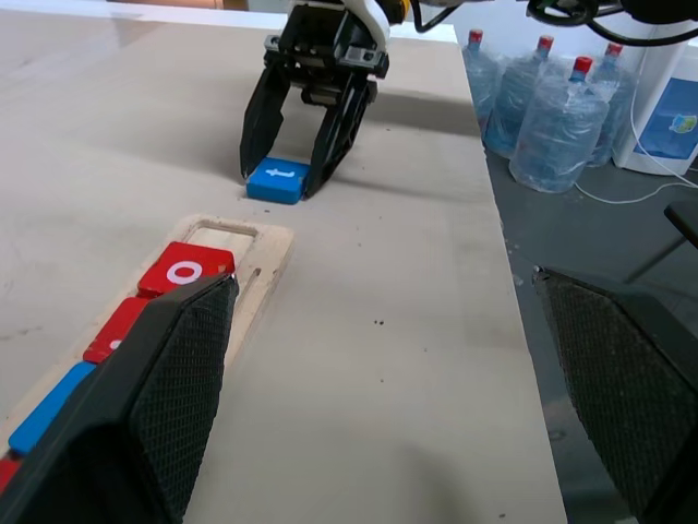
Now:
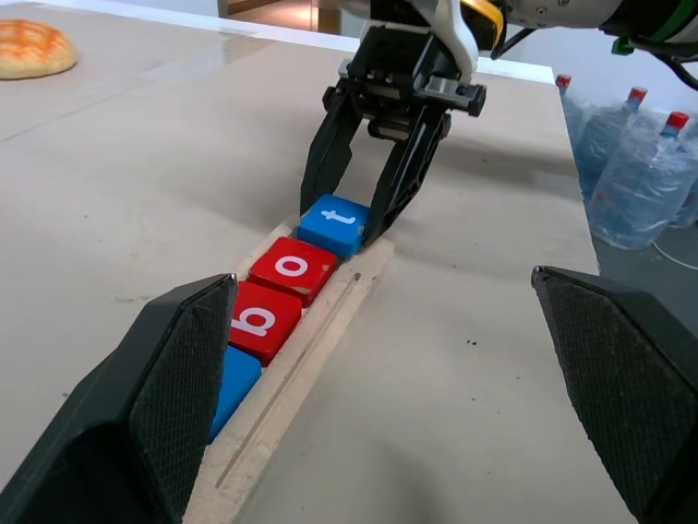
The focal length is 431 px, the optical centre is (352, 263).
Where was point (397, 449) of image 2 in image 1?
[307, 447]
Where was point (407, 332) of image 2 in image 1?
[314, 322]
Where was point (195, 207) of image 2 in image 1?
[79, 221]
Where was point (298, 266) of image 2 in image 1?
[191, 272]
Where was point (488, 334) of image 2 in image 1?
[396, 311]
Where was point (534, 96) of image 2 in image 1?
[438, 56]
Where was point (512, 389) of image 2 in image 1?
[421, 363]
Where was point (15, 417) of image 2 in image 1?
out of view
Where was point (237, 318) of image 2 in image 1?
hidden
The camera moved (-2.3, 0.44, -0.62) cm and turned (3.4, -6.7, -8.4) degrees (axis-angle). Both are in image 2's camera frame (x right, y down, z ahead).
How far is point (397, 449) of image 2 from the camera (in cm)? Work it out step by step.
Match in image 1: (307, 447)
Lens distortion: small
With the camera's turn undone = (307, 447) rotated by (-3.4, 6.7, 8.4) degrees = (328, 471)
Shift in x = 328 - 397 = -69 px
Pixels from centre = 328 - 352 = -24 px
Depth = (focal length * move right - pixels from centre * move ahead) / shift = (431 * (-2.3) - (-24) * (-0.62)) / (-69) = (-991.3 - 14.88) / (-69) = -1006.18 / (-69) = 14.6 cm
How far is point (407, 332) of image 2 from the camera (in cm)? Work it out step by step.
Match in image 1: (314, 322)
Lens distortion: small
With the camera's turn undone = (314, 322) rotated by (-3.4, 6.7, 8.4) degrees = (354, 345)
Shift in x = 354 - 407 = -53 px
Pixels from centre = 354 - 352 = 2 px
Depth = (focal length * move right - pixels from centre * move ahead) / shift = (431 * (-2.3) - 2 * (-0.62)) / (-53) = (-991.3 - (-1.24)) / (-53) = -990.06 / (-53) = 18.7 cm
